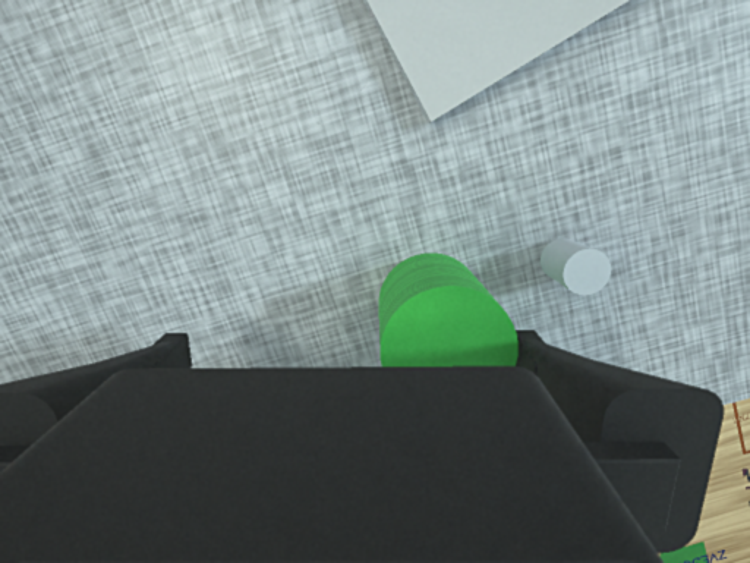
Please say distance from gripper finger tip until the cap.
Estimated at 3.3 in.
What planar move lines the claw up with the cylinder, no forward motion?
The offset is 1.1 in right and 0.6 in up.
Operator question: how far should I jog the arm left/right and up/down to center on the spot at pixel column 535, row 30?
Go 2.4 in right and 3.9 in up.
